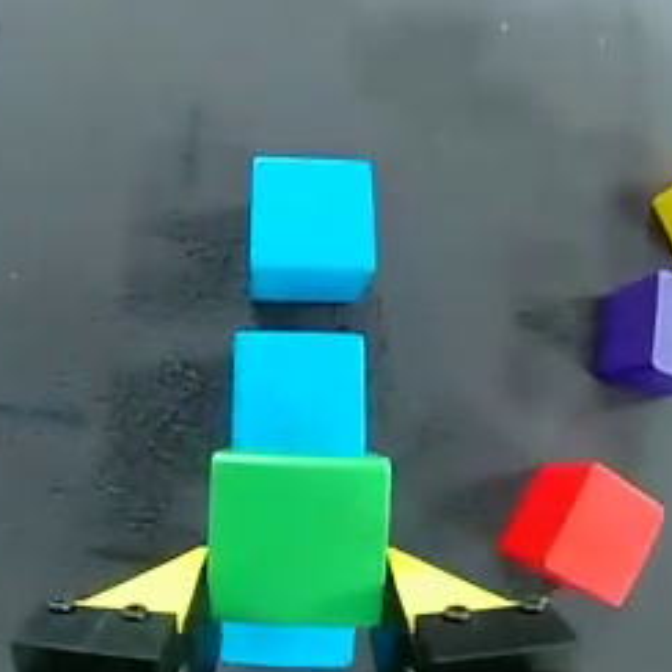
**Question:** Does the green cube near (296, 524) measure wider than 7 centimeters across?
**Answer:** nope

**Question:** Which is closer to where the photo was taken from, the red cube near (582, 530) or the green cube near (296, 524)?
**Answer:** Of the green cube near (296, 524) and the red cube near (582, 530), the one nearer the lens is the green cube.

